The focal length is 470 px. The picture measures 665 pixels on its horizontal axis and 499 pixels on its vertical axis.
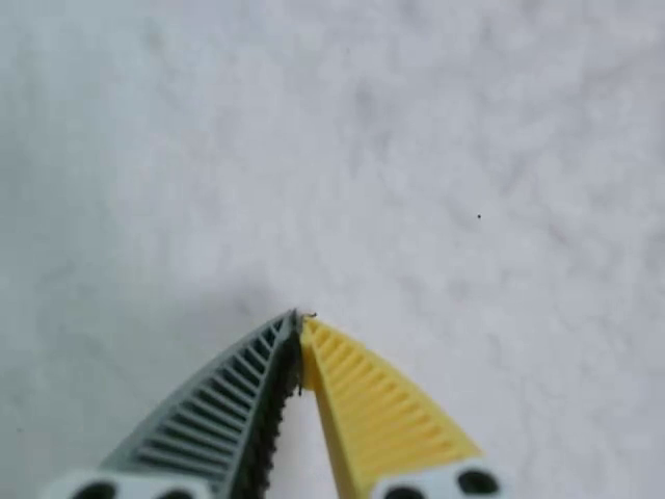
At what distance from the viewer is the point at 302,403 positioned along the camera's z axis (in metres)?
0.130

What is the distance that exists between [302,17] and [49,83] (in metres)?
0.076

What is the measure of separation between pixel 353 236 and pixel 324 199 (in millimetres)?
14

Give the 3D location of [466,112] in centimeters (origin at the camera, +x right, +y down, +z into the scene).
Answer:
(4.1, -3.8, 13.6)

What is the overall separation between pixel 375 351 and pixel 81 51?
0.122 meters

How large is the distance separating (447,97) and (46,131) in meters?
0.116

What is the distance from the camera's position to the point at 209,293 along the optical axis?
13.3 centimetres

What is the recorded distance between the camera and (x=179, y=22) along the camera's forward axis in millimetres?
139

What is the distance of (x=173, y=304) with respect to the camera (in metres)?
0.133

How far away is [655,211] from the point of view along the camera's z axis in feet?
0.439

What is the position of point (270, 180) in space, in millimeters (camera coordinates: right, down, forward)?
(-15, -18, 135)

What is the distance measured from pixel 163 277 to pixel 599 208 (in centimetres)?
12.5

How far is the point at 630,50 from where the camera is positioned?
0.137 meters

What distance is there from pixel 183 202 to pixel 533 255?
100 millimetres

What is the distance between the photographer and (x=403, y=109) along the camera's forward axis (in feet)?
0.447

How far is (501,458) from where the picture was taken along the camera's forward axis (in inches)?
5.08

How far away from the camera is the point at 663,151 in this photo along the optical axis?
0.135 metres

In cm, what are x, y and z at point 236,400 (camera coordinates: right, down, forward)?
(-1.8, 3.2, 9.7)
